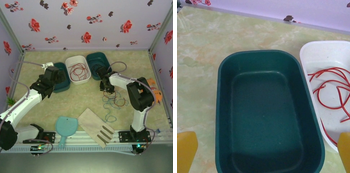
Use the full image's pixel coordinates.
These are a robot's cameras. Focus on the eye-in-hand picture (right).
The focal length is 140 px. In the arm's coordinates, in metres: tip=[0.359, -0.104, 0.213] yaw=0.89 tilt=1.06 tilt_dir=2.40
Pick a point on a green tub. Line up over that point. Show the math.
Green tub: at (220, 108)
Spot straight below the gripper: (257, 156)
Error right in the image ~ -0.067 m
Error up in the image ~ 0.068 m
Image right, in the arm's axes = (cos(yaw), sin(yaw)) = (cos(0.89), sin(0.89)) = (0.629, 0.777)
Image up, in the arm's axes = (-sin(yaw), cos(yaw)) = (-0.777, 0.629)
Move = error right * image right + error up * image up = -0.067 * (0.629, 0.777) + 0.068 * (-0.777, 0.629) = (-0.095, -0.009) m
New position = tip + move = (0.359, -0.104) + (-0.095, -0.009) = (0.264, -0.113) m
Distance to move = sqrt((-0.095)**2 + (-0.009)**2) = 0.095 m
Lined up before the move (within 0.02 m)? 0.095 >= 0.02, so no
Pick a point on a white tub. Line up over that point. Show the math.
White tub: at (337, 44)
Spot straight below the gripper: (257, 156)
Error right in the image ~ 0.181 m
Error up in the image ~ 0.241 m
Image right, in the arm's axes = (cos(yaw), sin(yaw)) = (cos(0.89), sin(0.89)) = (0.629, 0.777)
Image up, in the arm's axes = (-sin(yaw), cos(yaw)) = (-0.777, 0.629)
Move = error right * image right + error up * image up = 0.181 * (0.629, 0.777) + 0.241 * (-0.777, 0.629) = (-0.073, 0.292) m
New position = tip + move = (0.359, -0.104) + (-0.073, 0.292) = (0.286, 0.188) m
Distance to move = sqrt((-0.073)**2 + 0.292**2) = 0.301 m
Lined up before the move (within 0.02 m)? 0.301 >= 0.02, so no
